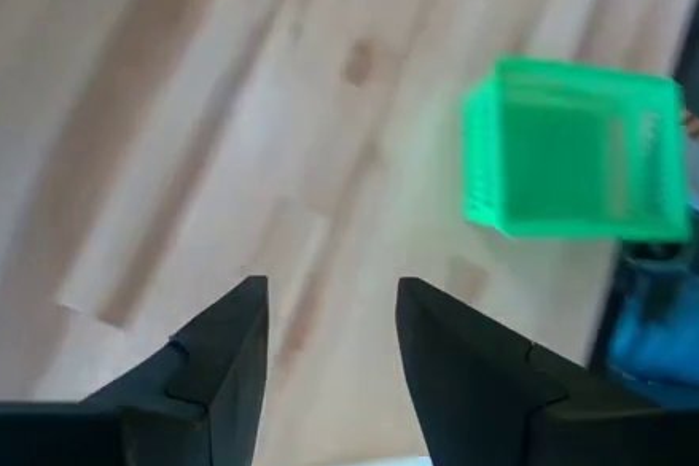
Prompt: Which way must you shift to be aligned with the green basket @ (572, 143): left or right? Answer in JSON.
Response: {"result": "right"}

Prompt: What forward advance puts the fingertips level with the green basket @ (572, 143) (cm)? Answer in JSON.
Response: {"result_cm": 29.9}

